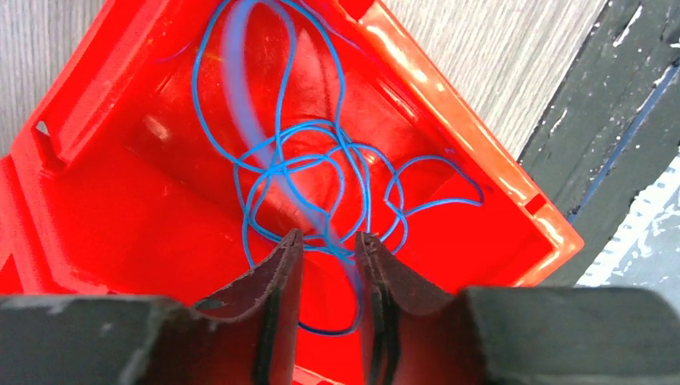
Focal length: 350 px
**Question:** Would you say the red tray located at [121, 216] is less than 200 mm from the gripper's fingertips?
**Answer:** yep

